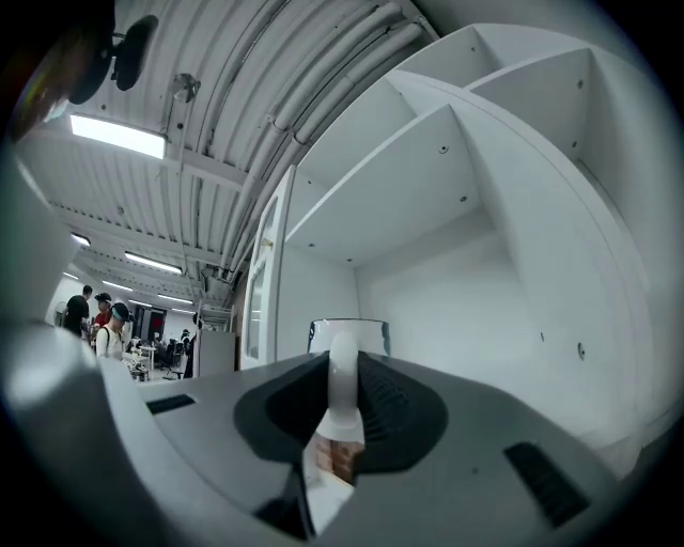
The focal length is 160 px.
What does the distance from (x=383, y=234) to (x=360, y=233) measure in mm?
53

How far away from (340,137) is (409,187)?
334 mm

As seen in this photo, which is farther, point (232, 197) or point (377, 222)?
point (232, 197)

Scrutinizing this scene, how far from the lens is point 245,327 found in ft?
1.439

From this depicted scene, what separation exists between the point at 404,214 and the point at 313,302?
27.5 cm

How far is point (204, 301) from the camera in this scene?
349.6 cm

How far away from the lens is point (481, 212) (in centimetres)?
26.9

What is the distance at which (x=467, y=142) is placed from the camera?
0.149 metres

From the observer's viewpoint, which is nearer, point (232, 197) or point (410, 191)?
point (410, 191)

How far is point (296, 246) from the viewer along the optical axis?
377 mm

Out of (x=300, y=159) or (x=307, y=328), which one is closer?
(x=307, y=328)

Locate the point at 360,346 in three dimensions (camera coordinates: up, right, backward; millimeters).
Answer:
(-55, 12, -113)

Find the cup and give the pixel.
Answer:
(352, 327)

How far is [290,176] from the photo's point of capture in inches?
18.10

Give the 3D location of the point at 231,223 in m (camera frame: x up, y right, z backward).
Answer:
(0.528, -1.225, -1.502)

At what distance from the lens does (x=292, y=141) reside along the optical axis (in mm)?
881

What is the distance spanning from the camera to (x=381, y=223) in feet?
1.067

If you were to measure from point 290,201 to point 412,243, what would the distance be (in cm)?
35.2
